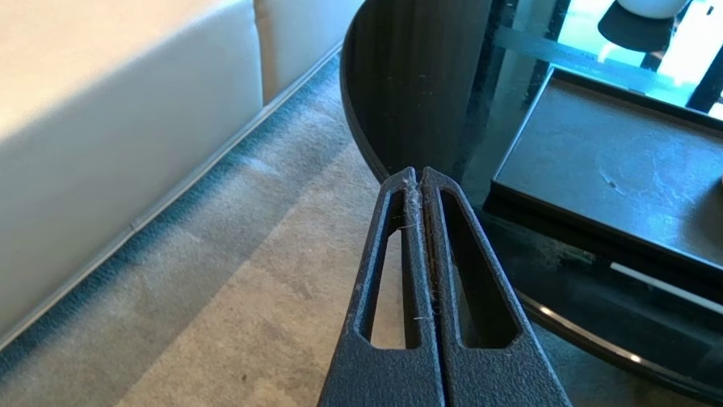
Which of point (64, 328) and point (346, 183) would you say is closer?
point (64, 328)

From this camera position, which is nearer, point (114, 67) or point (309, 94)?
point (114, 67)

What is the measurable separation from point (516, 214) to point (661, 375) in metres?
0.181

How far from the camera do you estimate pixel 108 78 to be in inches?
27.86

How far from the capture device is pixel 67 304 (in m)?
0.933

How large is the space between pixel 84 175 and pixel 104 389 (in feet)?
1.118

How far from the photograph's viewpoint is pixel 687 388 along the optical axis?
0.390 m

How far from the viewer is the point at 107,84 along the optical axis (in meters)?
0.710

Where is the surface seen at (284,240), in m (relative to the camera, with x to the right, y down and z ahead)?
(-0.150, 0.075, 1.053)

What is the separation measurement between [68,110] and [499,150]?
525 millimetres

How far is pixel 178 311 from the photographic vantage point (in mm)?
930

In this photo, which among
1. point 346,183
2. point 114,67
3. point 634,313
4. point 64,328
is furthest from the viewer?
point 346,183

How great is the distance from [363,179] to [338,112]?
240mm

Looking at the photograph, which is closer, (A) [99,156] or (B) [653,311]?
(B) [653,311]

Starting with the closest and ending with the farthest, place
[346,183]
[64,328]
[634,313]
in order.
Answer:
[634,313] → [64,328] → [346,183]

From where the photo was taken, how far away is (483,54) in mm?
717

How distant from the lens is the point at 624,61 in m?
0.723

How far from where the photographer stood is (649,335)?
41.7cm

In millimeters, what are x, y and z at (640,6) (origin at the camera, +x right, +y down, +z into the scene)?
(431, -303, 810)

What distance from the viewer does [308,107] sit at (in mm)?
1343

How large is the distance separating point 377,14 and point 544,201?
0.420 m

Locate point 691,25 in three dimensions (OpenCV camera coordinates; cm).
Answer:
(50.9, -27.3, 80.2)

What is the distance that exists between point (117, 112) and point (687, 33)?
0.838 metres
